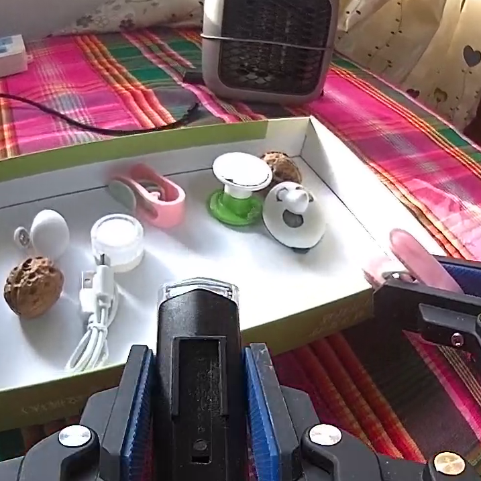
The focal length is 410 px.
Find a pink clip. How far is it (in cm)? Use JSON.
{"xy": [157, 198], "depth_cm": 22.9}
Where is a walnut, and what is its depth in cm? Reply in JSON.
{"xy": [35, 283], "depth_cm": 17.4}
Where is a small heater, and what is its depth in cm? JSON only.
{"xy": [270, 14], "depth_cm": 30.2}
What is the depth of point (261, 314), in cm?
20.2
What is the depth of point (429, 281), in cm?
13.4
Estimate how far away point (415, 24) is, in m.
0.643
